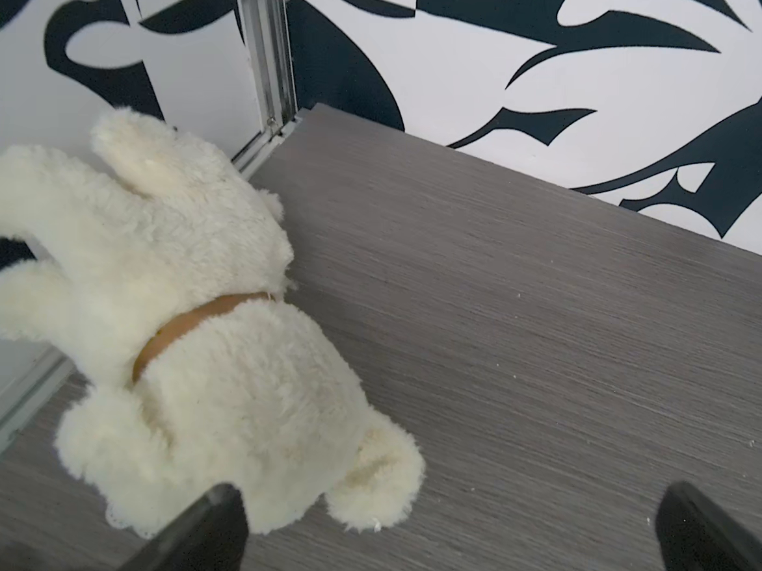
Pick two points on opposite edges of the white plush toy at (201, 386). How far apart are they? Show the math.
Actual size ≈ 21.4 cm
Opposite edges: (73, 158), (280, 526)
Apparent size = √((280 − 73)² + (526 − 158)²) = 422 px
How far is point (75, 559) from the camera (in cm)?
23.3
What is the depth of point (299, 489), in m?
0.208
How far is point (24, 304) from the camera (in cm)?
25.8
